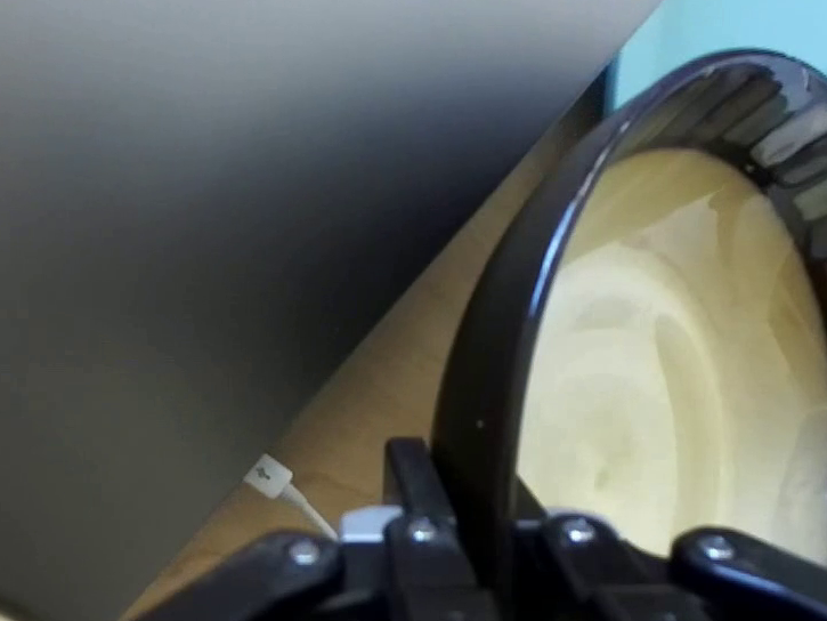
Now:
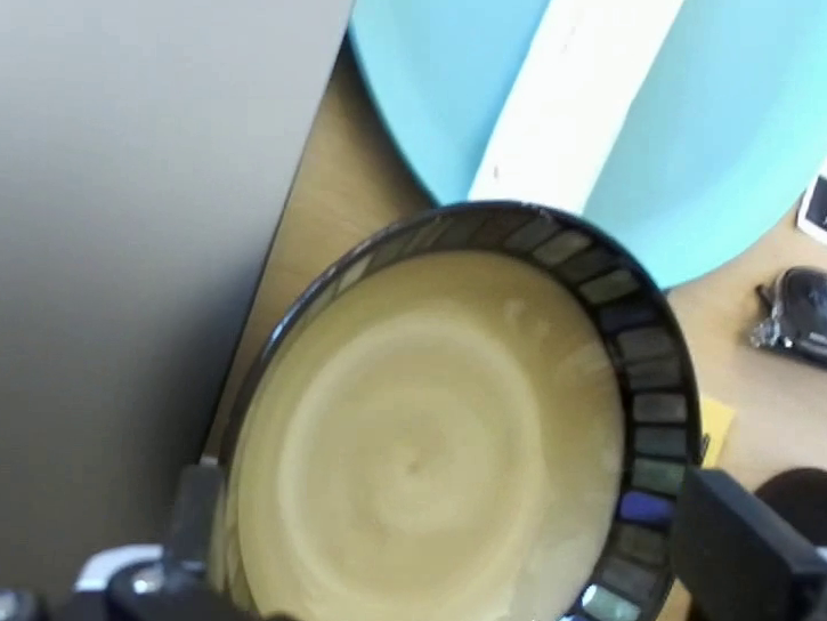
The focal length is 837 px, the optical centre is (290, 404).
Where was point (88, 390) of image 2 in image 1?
[175, 335]
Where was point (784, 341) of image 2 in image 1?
out of view
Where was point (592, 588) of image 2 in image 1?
out of view
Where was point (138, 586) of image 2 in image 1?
on the gripper
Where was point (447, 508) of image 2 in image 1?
hidden
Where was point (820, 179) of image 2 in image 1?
out of view
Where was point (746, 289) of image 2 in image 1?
out of view
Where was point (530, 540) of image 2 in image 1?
out of view
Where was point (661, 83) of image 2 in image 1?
out of view
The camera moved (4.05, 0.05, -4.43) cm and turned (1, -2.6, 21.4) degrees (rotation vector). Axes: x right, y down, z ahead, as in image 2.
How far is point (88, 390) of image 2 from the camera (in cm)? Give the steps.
In image 1: (175, 335)
Lens distortion: small
Without the rotation = (175, 335) rotated by (-1, 2.6, -21.4) degrees = (198, 389)
Disparity in x = 198 - 88 = 110 px
Pixels from centre = 198 - 290 = -92 px
Depth = (focal length * move right - pixels from centre * move ahead) / disparity = (837 * 4.05 - (-92) * (-4.43)) / 110 = (3389.85 - 407.56) / 110 = 2982.29 / 110 = 27.1 cm
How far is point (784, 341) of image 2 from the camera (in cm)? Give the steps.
In image 1: out of view, so can't triangulate
Depth ~ 39.5 cm
